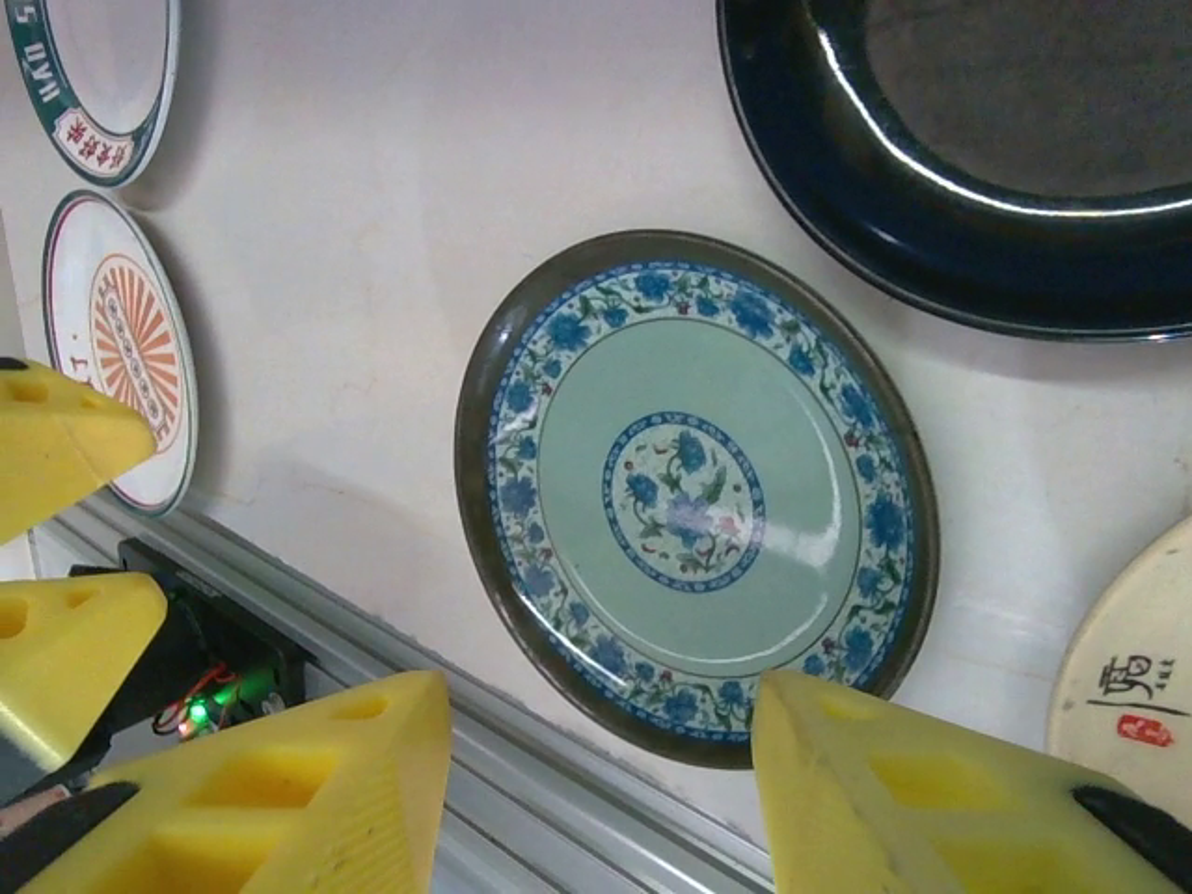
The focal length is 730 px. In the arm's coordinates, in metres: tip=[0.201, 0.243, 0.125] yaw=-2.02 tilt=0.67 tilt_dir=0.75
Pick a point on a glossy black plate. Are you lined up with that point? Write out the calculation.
Glossy black plate: at (988, 256)
Spot straight below the gripper: (861, 503)
Gap right in the picture ≈ 0.022 m
Gap up in the picture ≈ 0.057 m
Picture right, in the arm's axes = (cos(yaw), sin(yaw)) = (cos(-2.02), sin(-2.02)) = (-0.434, -0.901)
Picture up, in the arm's axes = (-sin(yaw), cos(yaw)) = (0.901, -0.434)
Move = gap right × picture right + gap up × picture up = 0.022 × (-0.434, -0.901) + 0.057 × (0.901, -0.434) = (0.042, -0.045) m
Goal = tip + move = (0.201, 0.243) + (0.042, -0.045) = (0.243, 0.198) m
Distance to move = √(0.042² + (-0.045)²) = 0.062 m
Lined up (within 0.02 m)? 0.062 ≥ 0.02, so no
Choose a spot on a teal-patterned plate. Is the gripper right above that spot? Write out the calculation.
Teal-patterned plate: at (697, 503)
Spot straight below the gripper: (861, 503)
Gap right in the picture ≈ -0.047 m
Gap up in the picture ≈ -0.011 m
Picture right, in the arm's axes = (cos(yaw), sin(yaw)) = (cos(-2.02), sin(-2.02)) = (-0.434, -0.901)
Picture up, in the arm's axes = (-sin(yaw), cos(yaw)) = (0.901, -0.434)
Move = gap right × picture right + gap up × picture up = -0.047 × (-0.434, -0.901) + (-0.011) × (0.901, -0.434) = (0.010, 0.047) m
Goal = tip + move = (0.201, 0.243) + (0.010, 0.047) = (0.211, 0.290) m
Distance to move = √(0.010² + 0.047²) = 0.048 m
Lined up (within 0.02 m)? 0.048 ≥ 0.02, so no
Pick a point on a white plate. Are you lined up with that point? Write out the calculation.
White plate: at (114, 317)
Spot straight below the gripper: (861, 503)
Gap right in the picture ≈ -0.421 m
Gap up in the picture ≈ 0.027 m
Picture right, in the arm's axes = (cos(yaw), sin(yaw)) = (cos(-2.02), sin(-2.02)) = (-0.434, -0.901)
Picture up, in the arm's axes = (-sin(yaw), cos(yaw)) = (0.901, -0.434)
Move = gap right × picture right + gap up × picture up = -0.421 × (-0.434, -0.901) + 0.027 × (0.901, -0.434) = (0.207, 0.368) m
Goal = tip + move = (0.201, 0.243) + (0.207, 0.368) = (0.408, 0.611) m
Distance to move = √(0.207² + 0.368²) = 0.422 m
Lined up (within 0.02 m)? 0.422 ≥ 0.02, so no
